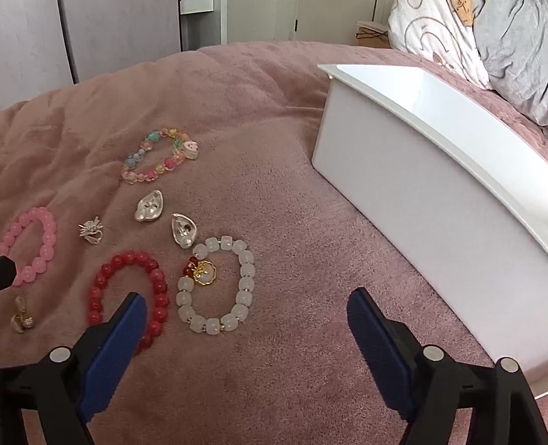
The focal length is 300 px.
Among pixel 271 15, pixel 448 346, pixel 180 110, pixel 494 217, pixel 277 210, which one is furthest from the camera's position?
pixel 271 15

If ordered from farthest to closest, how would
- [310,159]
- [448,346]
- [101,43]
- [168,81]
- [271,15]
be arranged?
[271,15] → [101,43] → [168,81] → [310,159] → [448,346]

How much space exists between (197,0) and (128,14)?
0.39 metres

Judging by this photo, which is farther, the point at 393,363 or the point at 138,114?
the point at 138,114

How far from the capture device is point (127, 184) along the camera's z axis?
0.23 meters

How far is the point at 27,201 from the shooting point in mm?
203

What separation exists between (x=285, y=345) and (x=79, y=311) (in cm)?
13.5

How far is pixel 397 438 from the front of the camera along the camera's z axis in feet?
0.42

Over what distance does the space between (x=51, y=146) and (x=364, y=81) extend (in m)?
0.32

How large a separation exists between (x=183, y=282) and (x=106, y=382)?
0.383 ft

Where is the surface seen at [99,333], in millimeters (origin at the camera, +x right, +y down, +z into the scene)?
(-53, 35, 76)

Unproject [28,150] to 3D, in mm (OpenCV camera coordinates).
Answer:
(-262, -76, 229)

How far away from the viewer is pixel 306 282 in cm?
19.3

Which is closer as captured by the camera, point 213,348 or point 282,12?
point 213,348

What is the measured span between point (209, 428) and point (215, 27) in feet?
5.74

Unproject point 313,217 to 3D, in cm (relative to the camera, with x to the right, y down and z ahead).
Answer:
(3.1, -0.4, 22.9)

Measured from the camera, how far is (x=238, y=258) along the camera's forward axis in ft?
0.66

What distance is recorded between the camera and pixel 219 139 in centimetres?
27.9

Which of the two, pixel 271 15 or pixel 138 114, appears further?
pixel 271 15

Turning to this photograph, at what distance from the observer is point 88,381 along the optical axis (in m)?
0.06

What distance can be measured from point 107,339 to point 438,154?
186 mm

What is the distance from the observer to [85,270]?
0.18 m

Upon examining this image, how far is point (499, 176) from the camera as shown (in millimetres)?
248
